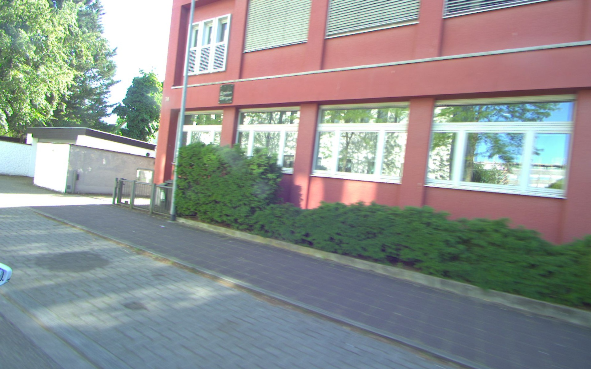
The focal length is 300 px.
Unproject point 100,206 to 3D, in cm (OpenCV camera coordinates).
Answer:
(-638, 44, 986)

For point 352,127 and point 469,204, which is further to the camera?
point 352,127

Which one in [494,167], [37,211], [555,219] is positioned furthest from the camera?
[494,167]

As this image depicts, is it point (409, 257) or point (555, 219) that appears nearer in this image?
point (409, 257)

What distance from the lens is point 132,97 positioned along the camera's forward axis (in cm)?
2732

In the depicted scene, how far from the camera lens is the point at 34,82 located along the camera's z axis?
1764cm

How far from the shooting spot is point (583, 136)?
5.53 m

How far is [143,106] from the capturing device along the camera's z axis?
89.1 ft

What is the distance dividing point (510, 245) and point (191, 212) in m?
7.13

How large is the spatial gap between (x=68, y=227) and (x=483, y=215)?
902 cm

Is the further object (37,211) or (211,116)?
(211,116)

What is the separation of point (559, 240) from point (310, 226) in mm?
4722

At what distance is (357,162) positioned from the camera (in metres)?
11.3

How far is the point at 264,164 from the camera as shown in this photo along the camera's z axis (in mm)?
7299

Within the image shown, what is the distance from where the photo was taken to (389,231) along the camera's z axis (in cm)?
556

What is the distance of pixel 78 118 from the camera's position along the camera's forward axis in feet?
78.3

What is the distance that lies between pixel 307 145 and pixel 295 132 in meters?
0.73

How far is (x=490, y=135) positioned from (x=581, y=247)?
2.86m

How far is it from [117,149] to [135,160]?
7.70ft

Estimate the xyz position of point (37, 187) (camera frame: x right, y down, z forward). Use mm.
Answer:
(-11385, -213, 13321)

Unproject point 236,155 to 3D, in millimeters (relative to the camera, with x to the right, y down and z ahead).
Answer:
(-1546, -928, 7796)

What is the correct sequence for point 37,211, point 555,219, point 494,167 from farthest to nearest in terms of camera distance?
point 494,167 > point 37,211 > point 555,219

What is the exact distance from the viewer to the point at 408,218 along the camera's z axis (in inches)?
222
